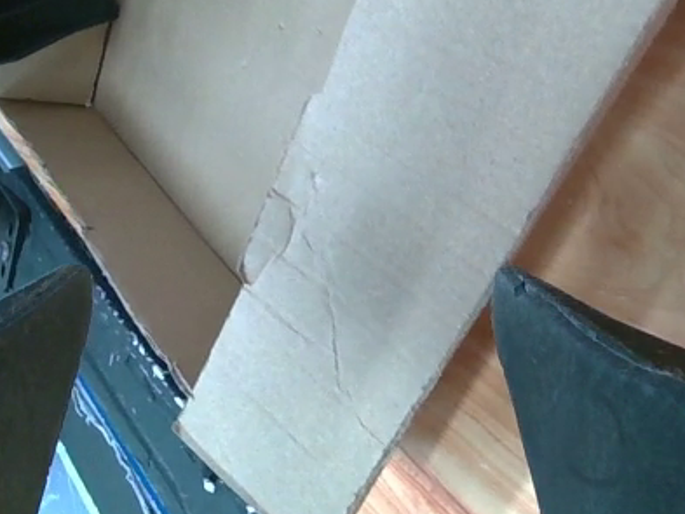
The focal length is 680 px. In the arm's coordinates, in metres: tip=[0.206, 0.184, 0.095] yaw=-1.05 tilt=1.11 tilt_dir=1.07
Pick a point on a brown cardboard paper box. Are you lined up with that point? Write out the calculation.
Brown cardboard paper box: pixel (387, 4)
Spot straight below the gripper: (348, 270)
Offset right in the image ≈ 0.016 m
Offset up in the image ≈ 0.062 m
Image right, in the arm's axes = (cos(yaw), sin(yaw)) = (cos(-1.05), sin(-1.05)) = (0.498, -0.867)
Image up, in the arm's axes = (-sin(yaw), cos(yaw)) = (0.867, 0.498)
Move = offset right × image right + offset up × image up = 0.016 × (0.498, -0.867) + 0.062 × (0.867, 0.498) = (0.062, 0.017) m
Target = tip + move = (0.206, 0.184) + (0.062, 0.017) = (0.268, 0.201) m
Length of the move = √(0.062² + 0.017²) = 0.064 m
Lined up (within 0.02 m)? 0.064 ≥ 0.02, so no
